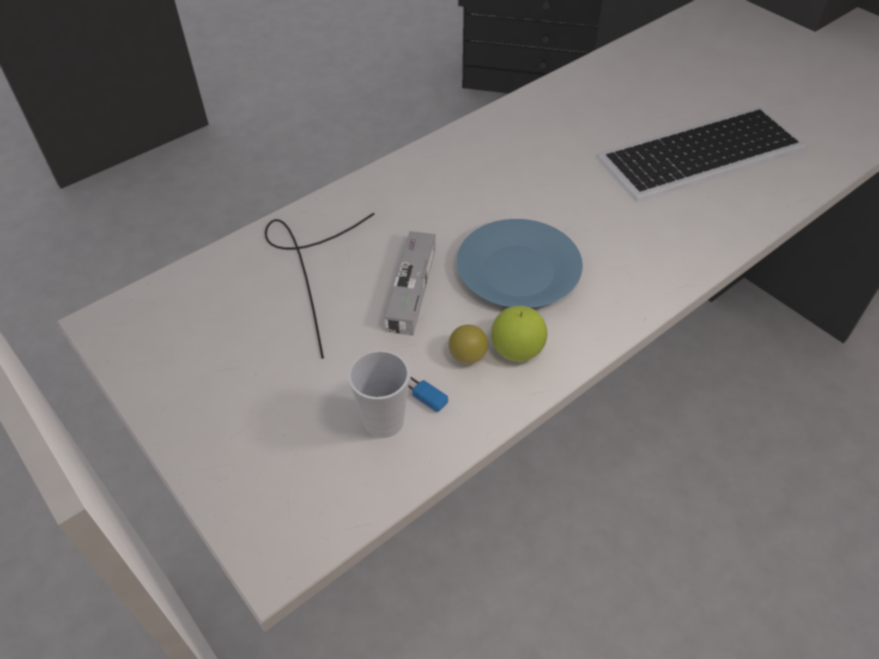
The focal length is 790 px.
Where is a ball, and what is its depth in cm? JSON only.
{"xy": [468, 344], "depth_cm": 108.9}
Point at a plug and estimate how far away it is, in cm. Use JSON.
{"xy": [428, 395], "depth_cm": 107.5}
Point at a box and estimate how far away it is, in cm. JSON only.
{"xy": [410, 283], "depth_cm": 118.5}
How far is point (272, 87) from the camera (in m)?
3.137
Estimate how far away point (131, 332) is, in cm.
117.3
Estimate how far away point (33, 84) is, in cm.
246.9
